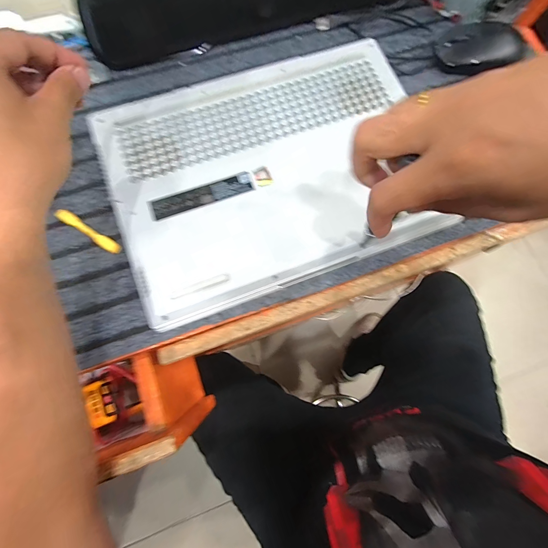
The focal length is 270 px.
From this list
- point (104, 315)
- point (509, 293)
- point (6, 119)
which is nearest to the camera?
point (6, 119)

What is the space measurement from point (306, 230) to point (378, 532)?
271 millimetres

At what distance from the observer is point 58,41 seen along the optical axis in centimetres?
35.4

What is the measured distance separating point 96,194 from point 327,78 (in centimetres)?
30.3

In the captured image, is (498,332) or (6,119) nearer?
(6,119)

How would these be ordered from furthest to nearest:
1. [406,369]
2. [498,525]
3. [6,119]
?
[406,369] → [498,525] → [6,119]

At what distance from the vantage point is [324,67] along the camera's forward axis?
1.075 ft

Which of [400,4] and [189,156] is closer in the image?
[189,156]

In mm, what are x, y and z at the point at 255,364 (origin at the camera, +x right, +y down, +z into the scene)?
(-69, 334, 1012)

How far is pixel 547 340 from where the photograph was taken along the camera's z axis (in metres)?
1.077

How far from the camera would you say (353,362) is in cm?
90.7

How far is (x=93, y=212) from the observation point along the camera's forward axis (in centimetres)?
30.7

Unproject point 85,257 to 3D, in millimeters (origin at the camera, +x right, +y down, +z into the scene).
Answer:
(-204, -18, 295)

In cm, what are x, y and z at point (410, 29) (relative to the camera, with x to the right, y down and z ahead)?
(18.8, -33.6, 37.5)

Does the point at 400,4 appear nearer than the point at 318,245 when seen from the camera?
No

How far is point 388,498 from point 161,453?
8.63 inches

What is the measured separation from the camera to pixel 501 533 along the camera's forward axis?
20.0 cm

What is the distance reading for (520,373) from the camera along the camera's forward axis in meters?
1.057

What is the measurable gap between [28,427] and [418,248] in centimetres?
36.8

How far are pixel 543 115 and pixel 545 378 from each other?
55.55 inches

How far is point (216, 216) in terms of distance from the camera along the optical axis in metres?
0.283

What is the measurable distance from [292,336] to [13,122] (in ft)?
3.051

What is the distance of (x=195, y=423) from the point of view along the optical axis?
335 millimetres
